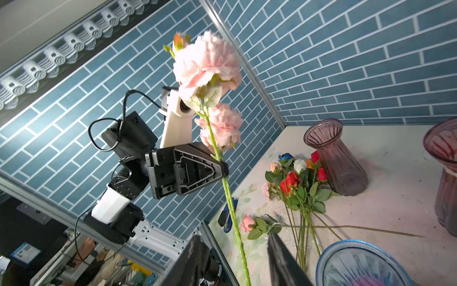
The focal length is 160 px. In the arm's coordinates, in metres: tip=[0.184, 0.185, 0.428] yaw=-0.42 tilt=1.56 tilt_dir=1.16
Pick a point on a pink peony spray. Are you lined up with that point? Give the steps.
Pink peony spray: at (207, 59)
Going straight down, the gripper lands: below the picture
Gap right in the picture ≈ 0.038 m
Gap up in the picture ≈ 0.106 m
Picture right, in the arm's axes = (cos(yaw), sin(yaw)) = (cos(-0.42), sin(-0.42)) = (0.913, -0.408)
Picture up, in the arm's axes = (-sin(yaw), cos(yaw)) = (0.408, 0.913)
Move = gap right × picture right + gap up × picture up = 0.038 × (0.913, -0.408) + 0.106 × (0.408, 0.913) = (0.078, 0.081) m
New position = tip + move = (0.184, 0.185) + (0.078, 0.081) = (0.262, 0.266) m
Length of the move = √(0.078² + 0.081²) = 0.112 m
Lined up (within 0.02 m)? 0.112 ≥ 0.02, so no
